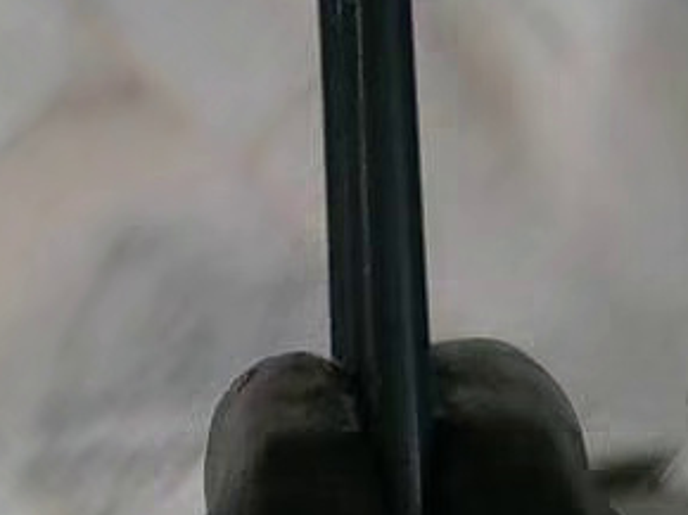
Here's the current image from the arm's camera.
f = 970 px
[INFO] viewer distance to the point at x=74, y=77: 63.2 cm
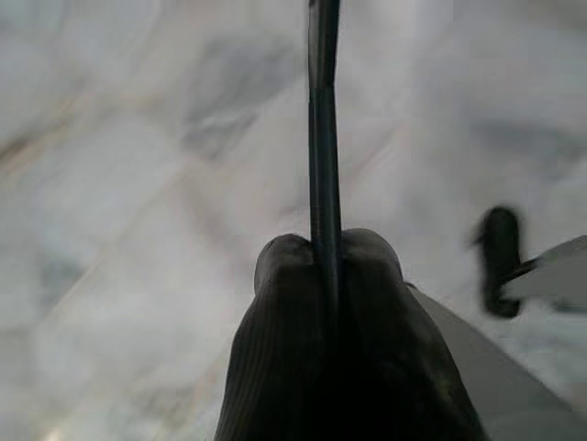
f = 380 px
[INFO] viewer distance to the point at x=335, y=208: 7.8 cm
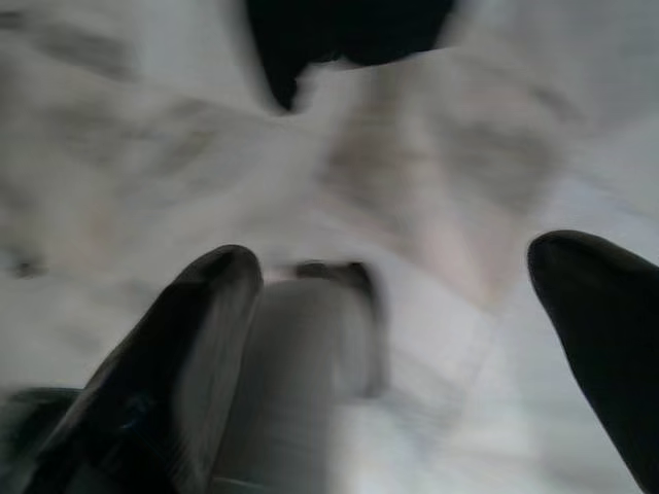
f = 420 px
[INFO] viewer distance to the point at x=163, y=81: 81.8 cm
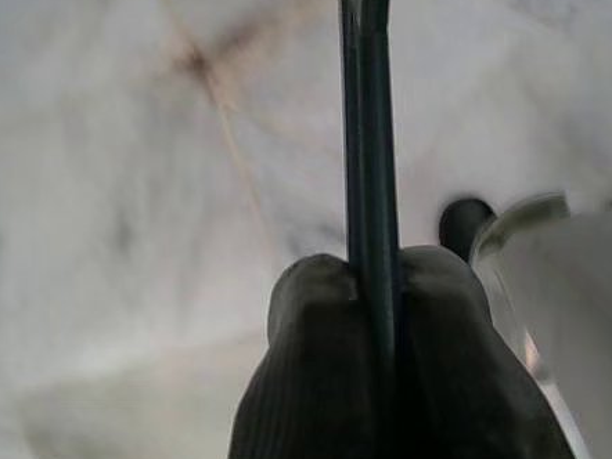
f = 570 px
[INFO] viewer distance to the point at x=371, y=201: 8.0 cm
